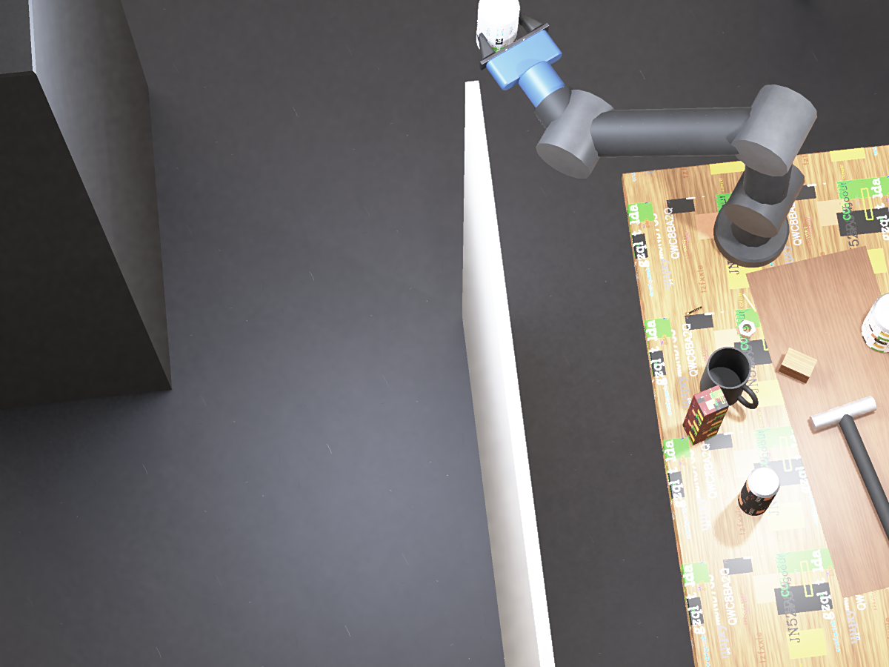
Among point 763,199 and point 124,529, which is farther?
point 124,529

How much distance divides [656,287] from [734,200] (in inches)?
9.94

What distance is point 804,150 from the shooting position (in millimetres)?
4592

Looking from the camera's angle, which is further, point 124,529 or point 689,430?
point 124,529

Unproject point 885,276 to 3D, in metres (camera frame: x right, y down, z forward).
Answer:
(0.762, -0.098, 3.737)

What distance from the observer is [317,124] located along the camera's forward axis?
4.614 metres

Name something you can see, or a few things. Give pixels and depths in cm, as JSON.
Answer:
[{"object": "nut", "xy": [750, 325], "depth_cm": 370.0}]

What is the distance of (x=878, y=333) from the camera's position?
11.864 ft

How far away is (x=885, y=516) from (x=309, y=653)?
1252mm

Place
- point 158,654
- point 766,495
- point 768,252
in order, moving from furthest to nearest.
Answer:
point 158,654 > point 768,252 > point 766,495

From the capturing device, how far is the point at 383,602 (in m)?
4.295

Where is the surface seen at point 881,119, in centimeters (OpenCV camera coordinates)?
(93.1, -45.6, 461.4)

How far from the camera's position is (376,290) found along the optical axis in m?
4.498

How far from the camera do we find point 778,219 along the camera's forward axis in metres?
3.547

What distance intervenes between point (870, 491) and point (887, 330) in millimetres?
270

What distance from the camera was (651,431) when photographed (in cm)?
440.2

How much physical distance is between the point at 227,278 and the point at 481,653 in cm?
94.3

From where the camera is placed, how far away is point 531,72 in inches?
136.54
